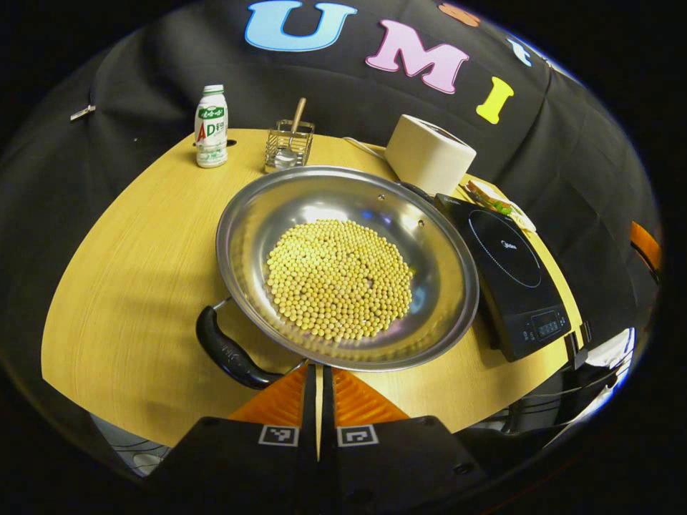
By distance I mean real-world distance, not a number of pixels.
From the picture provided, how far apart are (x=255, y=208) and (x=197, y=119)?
27.9 cm

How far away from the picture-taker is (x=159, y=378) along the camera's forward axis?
127 millimetres

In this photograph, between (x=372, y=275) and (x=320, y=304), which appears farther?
(x=372, y=275)

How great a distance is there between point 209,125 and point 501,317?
0.559 metres

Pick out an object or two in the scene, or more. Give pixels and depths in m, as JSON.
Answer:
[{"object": "toaster", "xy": [430, 153], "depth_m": 0.391}, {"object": "cooktop", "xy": [509, 265], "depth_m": 0.313}, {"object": "pot", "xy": [434, 300], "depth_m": 0.238}, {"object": "wooden table", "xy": [147, 272], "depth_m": 0.192}]

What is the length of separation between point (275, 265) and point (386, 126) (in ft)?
2.533

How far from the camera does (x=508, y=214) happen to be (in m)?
0.529

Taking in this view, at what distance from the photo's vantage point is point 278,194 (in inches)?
9.78

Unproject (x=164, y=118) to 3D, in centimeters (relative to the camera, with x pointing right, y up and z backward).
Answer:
(-55.3, 52.1, -42.9)

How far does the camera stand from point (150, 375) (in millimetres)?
124

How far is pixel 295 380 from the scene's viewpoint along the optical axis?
0.114 metres

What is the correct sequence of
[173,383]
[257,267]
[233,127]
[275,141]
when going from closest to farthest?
[173,383], [257,267], [275,141], [233,127]

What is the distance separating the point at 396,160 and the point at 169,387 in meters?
0.629

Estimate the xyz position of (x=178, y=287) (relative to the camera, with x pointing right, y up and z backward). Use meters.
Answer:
(-0.173, -0.035, -0.198)

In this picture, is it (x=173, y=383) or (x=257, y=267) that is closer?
(x=173, y=383)

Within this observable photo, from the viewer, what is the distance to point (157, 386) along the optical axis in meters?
0.120

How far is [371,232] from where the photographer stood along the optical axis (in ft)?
0.992

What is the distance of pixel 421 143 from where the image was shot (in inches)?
15.85
